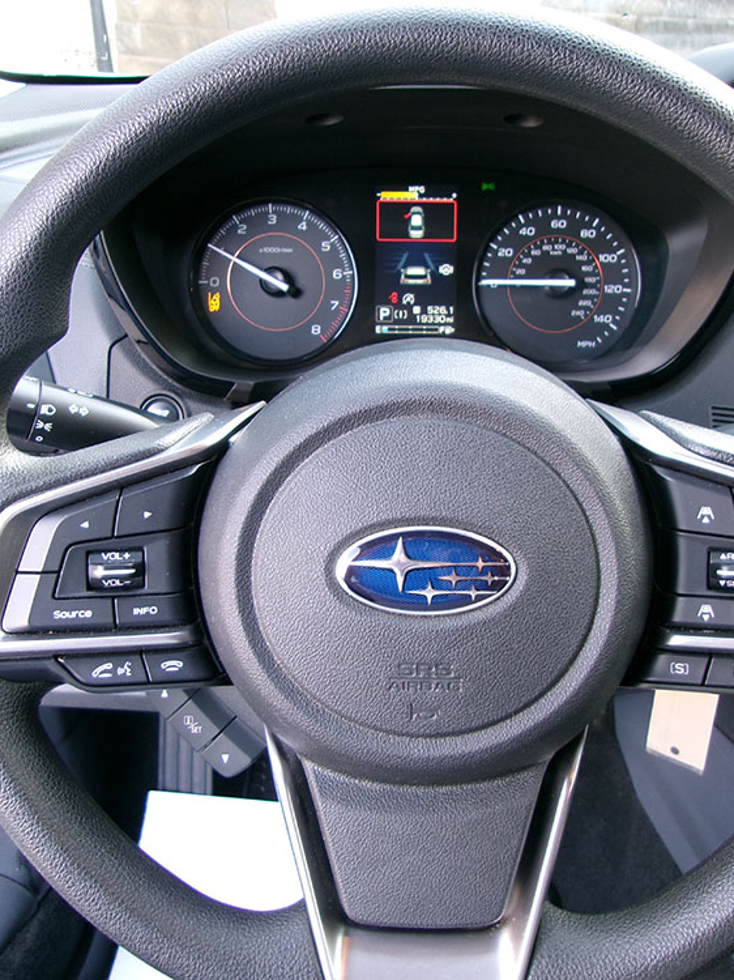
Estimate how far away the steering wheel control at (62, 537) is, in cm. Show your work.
Opposite edges: (19, 563), (117, 500)
Actual size ≈ 4.2 cm
Size in the image = √((117 - 19)² + (563 - 500)²) = 117 px
Focal length ≈ 1020 px
Distance from the camera = focal length · actual size / size in the image = 1020 · 4.2 / 117 = 36.6 cm
